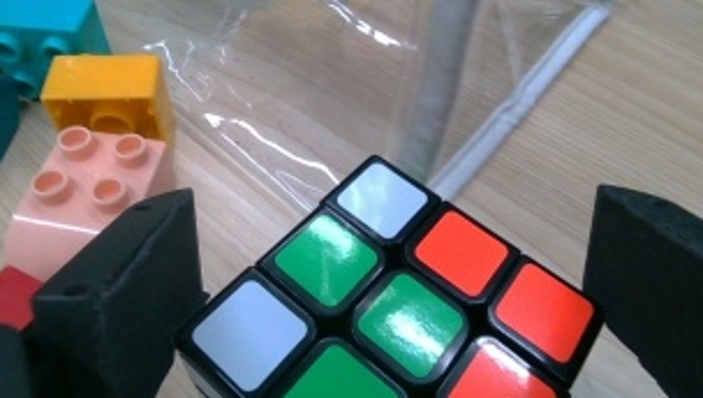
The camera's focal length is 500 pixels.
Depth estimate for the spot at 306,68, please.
about 8.2 inches
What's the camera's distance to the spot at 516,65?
about 8.7 inches
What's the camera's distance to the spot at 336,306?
about 3.1 inches
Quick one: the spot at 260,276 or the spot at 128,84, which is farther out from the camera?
the spot at 128,84
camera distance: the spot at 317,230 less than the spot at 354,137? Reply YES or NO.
YES
